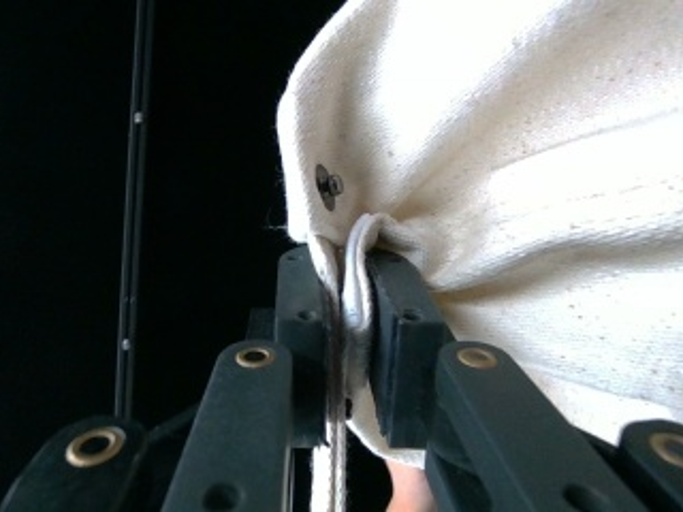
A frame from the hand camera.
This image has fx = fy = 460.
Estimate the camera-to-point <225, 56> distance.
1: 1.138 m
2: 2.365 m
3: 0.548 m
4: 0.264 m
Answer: 1
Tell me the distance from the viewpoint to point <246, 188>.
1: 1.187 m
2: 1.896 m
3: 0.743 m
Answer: 1
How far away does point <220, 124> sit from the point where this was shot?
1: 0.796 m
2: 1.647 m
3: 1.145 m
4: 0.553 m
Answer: 3
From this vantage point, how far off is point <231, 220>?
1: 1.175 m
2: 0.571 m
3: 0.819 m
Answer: 1
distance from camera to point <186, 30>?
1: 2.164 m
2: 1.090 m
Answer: 2
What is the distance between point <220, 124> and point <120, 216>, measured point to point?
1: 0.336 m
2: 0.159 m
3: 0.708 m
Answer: 1
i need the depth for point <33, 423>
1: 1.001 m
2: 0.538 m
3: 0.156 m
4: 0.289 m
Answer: 1
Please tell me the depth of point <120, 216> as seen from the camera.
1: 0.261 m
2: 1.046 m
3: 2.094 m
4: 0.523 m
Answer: 2
